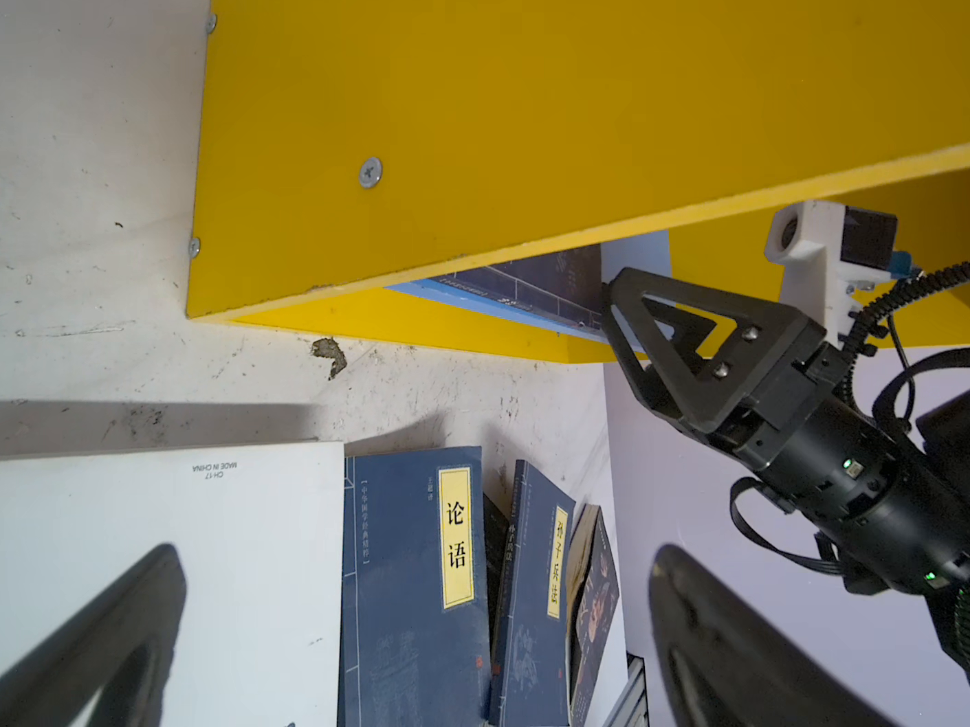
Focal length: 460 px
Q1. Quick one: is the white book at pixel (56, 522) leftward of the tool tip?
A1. yes

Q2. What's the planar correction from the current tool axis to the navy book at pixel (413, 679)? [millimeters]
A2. left by 3 mm, down by 263 mm

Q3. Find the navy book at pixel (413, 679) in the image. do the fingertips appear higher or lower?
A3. higher

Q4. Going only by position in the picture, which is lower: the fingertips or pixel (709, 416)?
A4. the fingertips

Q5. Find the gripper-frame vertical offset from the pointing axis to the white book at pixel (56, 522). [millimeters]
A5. down by 60 mm

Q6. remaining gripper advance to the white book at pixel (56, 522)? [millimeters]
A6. 64 mm

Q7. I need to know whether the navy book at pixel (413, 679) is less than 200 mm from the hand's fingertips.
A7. no

